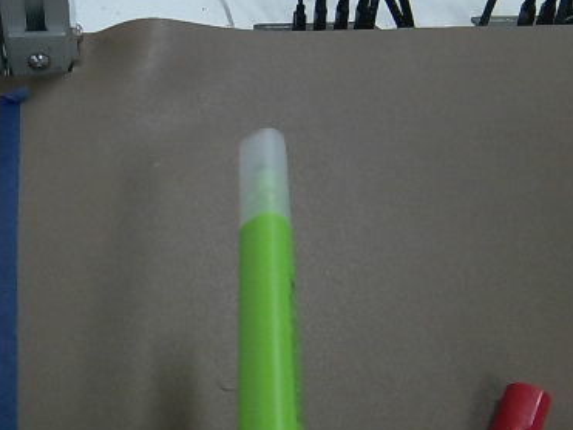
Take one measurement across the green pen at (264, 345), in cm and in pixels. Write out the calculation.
Real size ≈ 1.4 cm
Opposite edges: (240, 345), (297, 345)
Apparent size = 297 - 240 = 57 px
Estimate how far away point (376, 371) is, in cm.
26.6
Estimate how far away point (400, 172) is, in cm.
32.8
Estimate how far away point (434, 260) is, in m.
0.299
